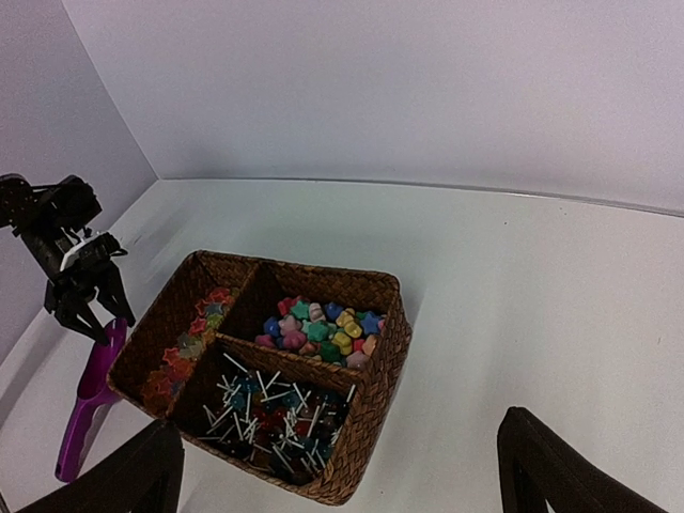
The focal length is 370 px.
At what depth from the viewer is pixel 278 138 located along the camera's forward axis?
0.600 m

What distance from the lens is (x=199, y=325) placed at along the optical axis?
1.389 ft

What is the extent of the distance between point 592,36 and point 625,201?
0.235m

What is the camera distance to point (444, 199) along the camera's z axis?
480mm

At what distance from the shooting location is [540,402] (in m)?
0.265

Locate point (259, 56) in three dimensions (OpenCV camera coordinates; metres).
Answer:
(-0.113, -0.301, 0.487)

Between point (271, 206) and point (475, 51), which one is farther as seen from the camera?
point (271, 206)

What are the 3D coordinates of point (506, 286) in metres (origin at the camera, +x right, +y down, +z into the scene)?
(0.180, 0.031, 0.357)

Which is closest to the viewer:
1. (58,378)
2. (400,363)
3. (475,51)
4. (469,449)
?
(469,449)

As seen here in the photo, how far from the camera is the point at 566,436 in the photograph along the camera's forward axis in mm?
236

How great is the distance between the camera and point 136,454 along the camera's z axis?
70mm

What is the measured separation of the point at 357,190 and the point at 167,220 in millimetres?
380

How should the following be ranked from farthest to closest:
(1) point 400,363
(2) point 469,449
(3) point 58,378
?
(3) point 58,378 > (1) point 400,363 > (2) point 469,449

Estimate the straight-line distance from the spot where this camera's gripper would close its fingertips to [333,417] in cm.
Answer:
21.5

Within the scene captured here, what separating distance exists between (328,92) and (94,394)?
1.688 feet

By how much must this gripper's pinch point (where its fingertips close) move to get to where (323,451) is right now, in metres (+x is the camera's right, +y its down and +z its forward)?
(-0.009, 0.106, 0.178)

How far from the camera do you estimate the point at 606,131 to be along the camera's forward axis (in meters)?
0.350

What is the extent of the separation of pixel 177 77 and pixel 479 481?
72.8cm

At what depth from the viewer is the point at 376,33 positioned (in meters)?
0.397

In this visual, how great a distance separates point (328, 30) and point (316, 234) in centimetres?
27.8

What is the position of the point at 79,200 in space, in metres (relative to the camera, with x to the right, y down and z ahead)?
(-0.348, -0.078, 0.416)

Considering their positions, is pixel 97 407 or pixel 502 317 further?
pixel 97 407

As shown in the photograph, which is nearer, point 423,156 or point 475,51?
point 475,51

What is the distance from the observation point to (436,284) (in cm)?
38.6

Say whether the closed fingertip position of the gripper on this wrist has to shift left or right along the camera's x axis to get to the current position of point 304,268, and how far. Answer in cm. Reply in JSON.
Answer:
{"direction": "left", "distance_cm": 2.8}

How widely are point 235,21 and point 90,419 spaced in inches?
22.69

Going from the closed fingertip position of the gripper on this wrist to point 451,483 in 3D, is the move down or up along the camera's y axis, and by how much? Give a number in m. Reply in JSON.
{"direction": "down", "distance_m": 0.127}
